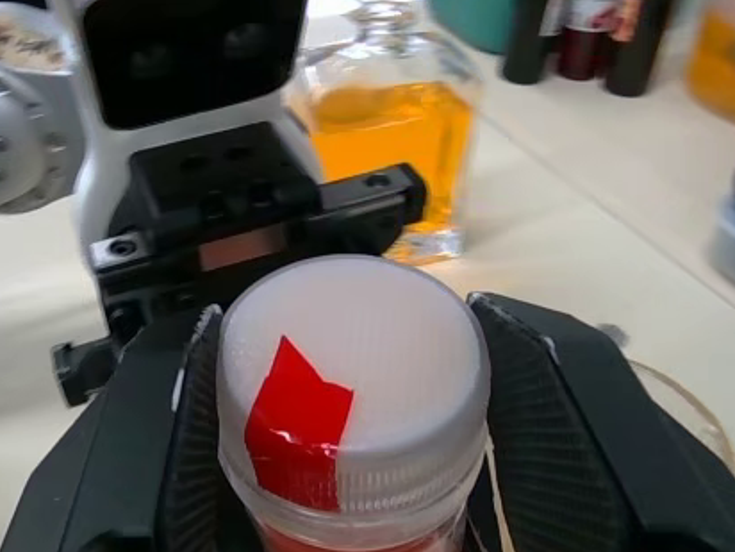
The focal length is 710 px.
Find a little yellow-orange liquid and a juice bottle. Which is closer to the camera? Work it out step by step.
Little yellow-orange liquid: pixel (364, 129), depth ≈ 33.9 cm
Juice bottle: pixel (354, 383), depth ≈ 8.6 cm
Comparison: 8.6 < 33.9
Closer to the camera: juice bottle
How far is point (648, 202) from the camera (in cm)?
44.2
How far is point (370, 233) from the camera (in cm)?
15.6
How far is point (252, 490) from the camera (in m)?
0.086
